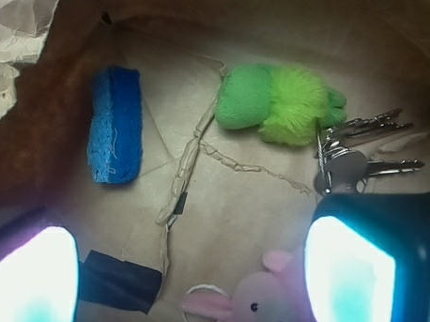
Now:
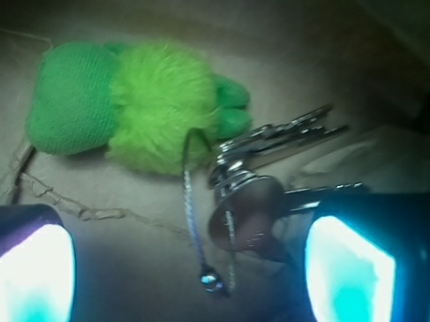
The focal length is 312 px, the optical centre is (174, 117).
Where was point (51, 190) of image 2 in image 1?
[216, 151]
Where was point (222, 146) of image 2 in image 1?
[330, 130]
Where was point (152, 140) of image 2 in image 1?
[291, 122]
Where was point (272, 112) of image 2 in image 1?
[360, 111]
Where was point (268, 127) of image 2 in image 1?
[358, 120]
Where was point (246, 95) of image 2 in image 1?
[344, 99]
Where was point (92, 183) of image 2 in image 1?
[241, 149]
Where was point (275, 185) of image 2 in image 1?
[360, 157]
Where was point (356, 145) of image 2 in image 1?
[416, 134]
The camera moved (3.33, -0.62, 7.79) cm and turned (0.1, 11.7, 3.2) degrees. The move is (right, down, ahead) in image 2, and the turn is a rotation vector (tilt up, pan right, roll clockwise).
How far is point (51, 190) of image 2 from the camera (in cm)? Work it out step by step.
In image 1: (216, 151)
Lens distortion: small
Without the rotation = (216, 151) rotated by (-0.1, -11.7, -3.2) degrees = (154, 151)
Parallax in x = 154 - 51 = 103 px
Pixels from centre = 154 - 174 = -20 px
Depth = (focal length * move right - pixels from centre * move ahead) / parallax = (312 * 3.33 - (-20) * 7.79) / 103 = (1038.96 - (-155.8)) / 103 = 1194.76 / 103 = 11.6 cm
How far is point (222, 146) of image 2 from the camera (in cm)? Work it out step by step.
In image 1: (330, 130)
Lens distortion: small
Without the rotation = (330, 130) rotated by (-0.1, -11.7, -3.2) degrees = (257, 123)
Parallax in x = 257 - 222 = 35 px
Pixels from centre = 257 - 174 = 83 px
Depth = (focal length * move right - pixels from centre * move ahead) / parallax = (312 * 3.33 - 83 * 7.79) / 35 = (1038.96 - 646.57) / 35 = 392.39 / 35 = 11.2 cm
